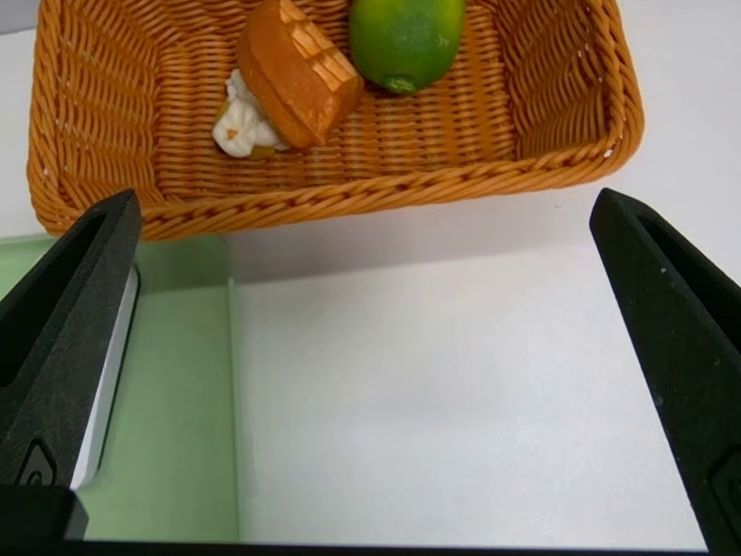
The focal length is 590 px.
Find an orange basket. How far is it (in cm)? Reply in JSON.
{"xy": [363, 191], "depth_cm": 26.7}
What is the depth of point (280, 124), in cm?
30.1
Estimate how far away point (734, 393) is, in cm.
7.4
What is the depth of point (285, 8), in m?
0.326
